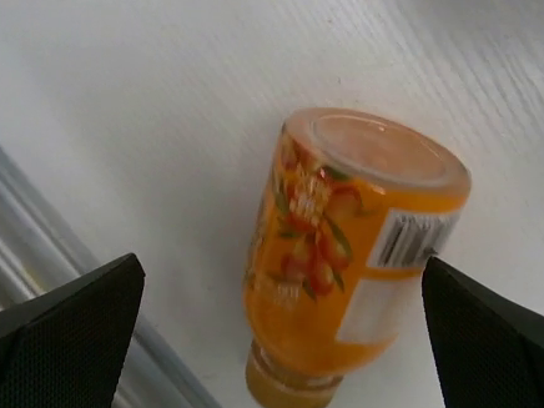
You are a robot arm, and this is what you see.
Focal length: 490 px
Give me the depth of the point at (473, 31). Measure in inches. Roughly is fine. approximately 7 inches
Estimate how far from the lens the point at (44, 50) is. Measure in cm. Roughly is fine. approximately 21 centimetres
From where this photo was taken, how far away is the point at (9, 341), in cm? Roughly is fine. approximately 9 centimetres
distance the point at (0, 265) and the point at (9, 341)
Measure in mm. approximately 173 millimetres
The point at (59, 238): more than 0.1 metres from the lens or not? yes
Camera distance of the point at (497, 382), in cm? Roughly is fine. approximately 9 centimetres
